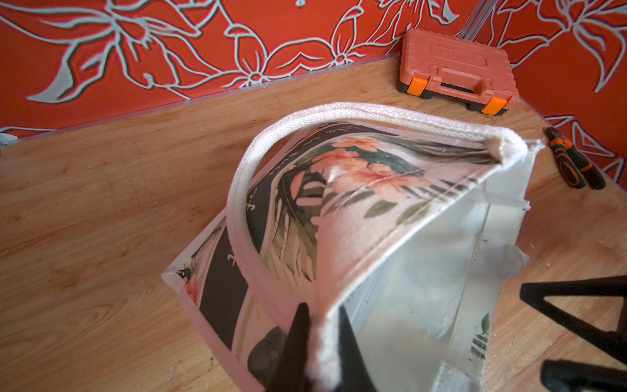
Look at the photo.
Input: Does the surface at x=258, y=366 lie farther from the camera than the surface at x=535, y=194? Return a boolean.
Output: false
Input: Is the surface at x=442, y=30 or the surface at x=145, y=220 the nearer one?
Output: the surface at x=145, y=220
Input: Is the surface at x=91, y=121 nearer than 84 cm to the camera or not? Return a boolean.
Output: true
Input: In terms of depth, which comes first from the camera: the surface at x=153, y=128 or the surface at x=154, y=239?
Output: the surface at x=154, y=239
Input: How much distance lies between the surface at x=258, y=366 and the surface at x=154, y=239, point to point in cm?
Output: 31.1 cm
Input: Let me check the distance from the surface at x=153, y=128 to the surface at x=145, y=220. (in cm)
Output: 18.6 cm
